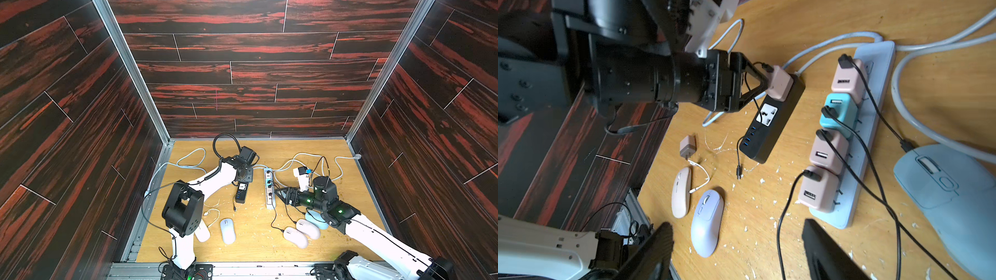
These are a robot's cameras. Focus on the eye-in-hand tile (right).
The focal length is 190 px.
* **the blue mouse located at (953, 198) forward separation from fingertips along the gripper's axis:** 5 centimeters
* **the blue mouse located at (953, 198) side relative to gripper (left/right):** right
